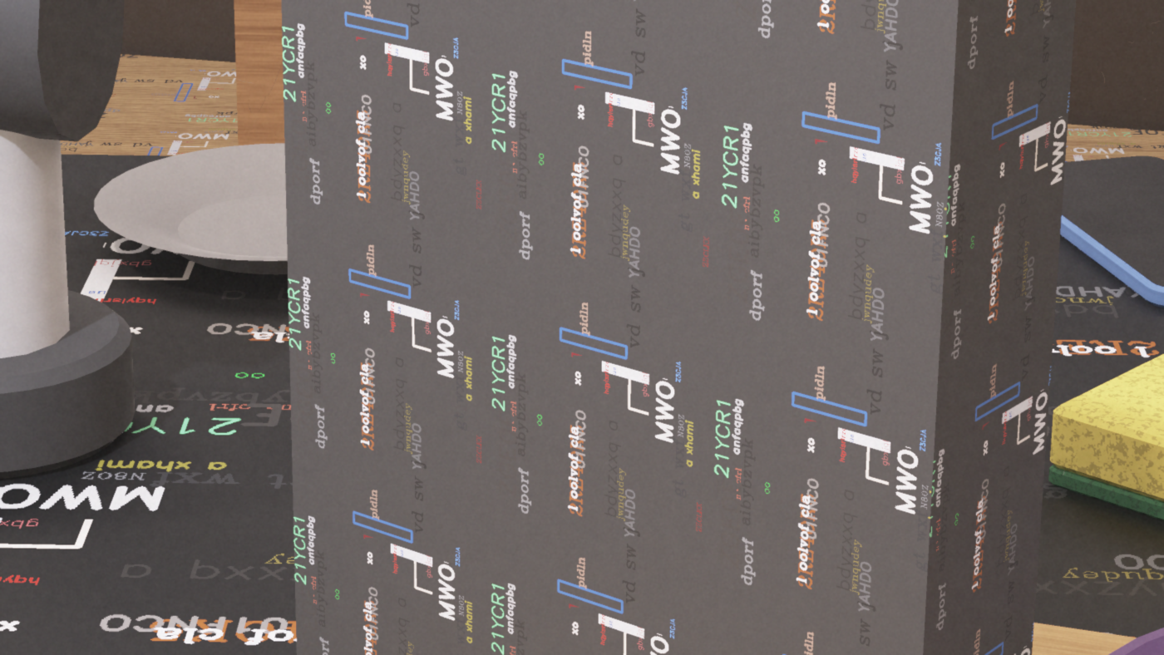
**Checking: how far is the surface at (722,526) from my camera right now? A rough figure will do.**
The z-distance from the camera to the surface at (722,526) is 0.74 m.

**Checking: how far is the surface at (934,569) from my camera right now? A rough figure will do.**
The z-distance from the camera to the surface at (934,569) is 0.71 m.

**Checking: how far is the surface at (298,583) from my camera right now? A rough figure will do.**
The z-distance from the camera to the surface at (298,583) is 0.84 m.

